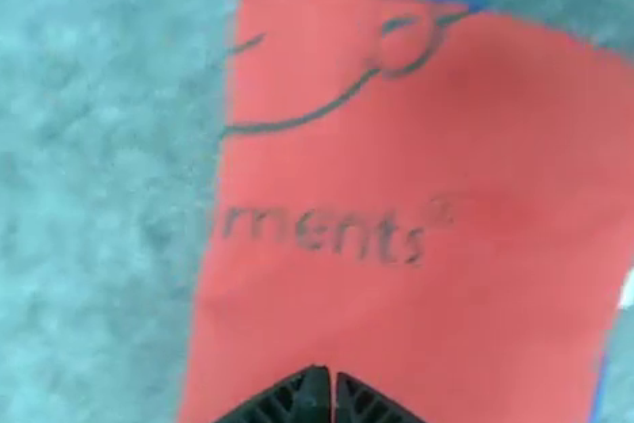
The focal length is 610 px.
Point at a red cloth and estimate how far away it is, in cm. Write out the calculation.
Position in the image: (449, 176)
Edges: (218, 201), (624, 276)
Size in pixels = √((624 - 218)² + (276 - 201)²) = 413 px
Real size ≈ 14.4 cm
Depth = focal length × real size / size in pixels = 610 × 14.4 / 413 = 21.3 cm
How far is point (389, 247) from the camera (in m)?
0.208
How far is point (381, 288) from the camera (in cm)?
20.8
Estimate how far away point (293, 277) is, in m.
0.208
